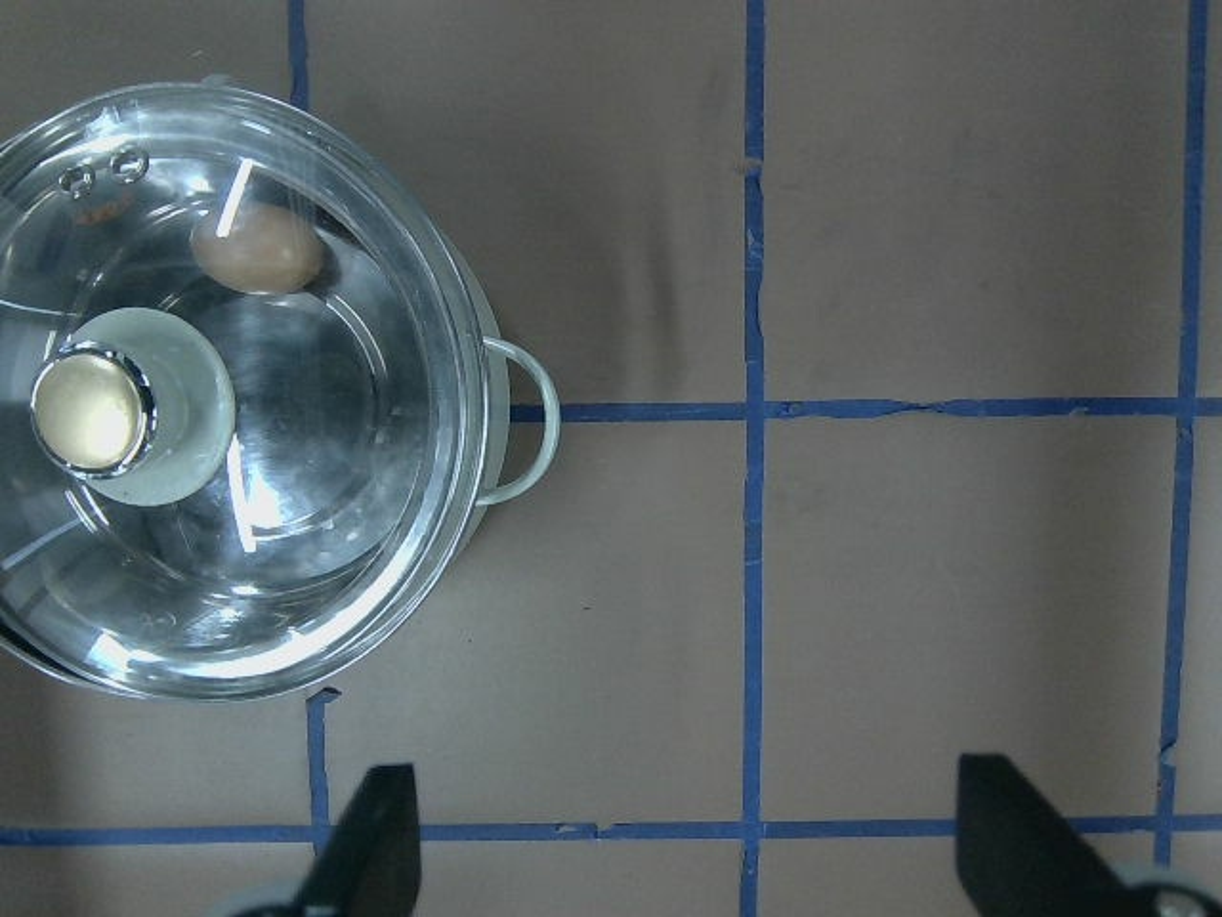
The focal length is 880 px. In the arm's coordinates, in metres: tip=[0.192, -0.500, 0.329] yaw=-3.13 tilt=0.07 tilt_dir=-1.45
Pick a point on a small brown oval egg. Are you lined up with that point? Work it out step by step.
Small brown oval egg: pixel (270, 253)
Where the gripper would land: (644, 550)
Offset right in the image ≈ -0.170 m
Offset up in the image ≈ 0.149 m
Image right, in the arm's axes = (cos(yaw), sin(yaw)) = (cos(-3.13), sin(-3.13)) = (-1.000, -0.012)
Image up, in the arm's axes = (-sin(yaw), cos(yaw)) = (0.012, -1.000)
Move = offset right × image right + offset up × image up = -0.170 × (-1.000, -0.012) + 0.149 × (0.012, -1.000) = (0.172, -0.147) m
New position = tip + move = (0.192, -0.500) + (0.172, -0.147) = (0.364, -0.647) m
Length of the move = √(0.172² + (-0.147)²) = 0.226 m
Lined up (within 0.02 m)? 0.226 ≥ 0.02, so no
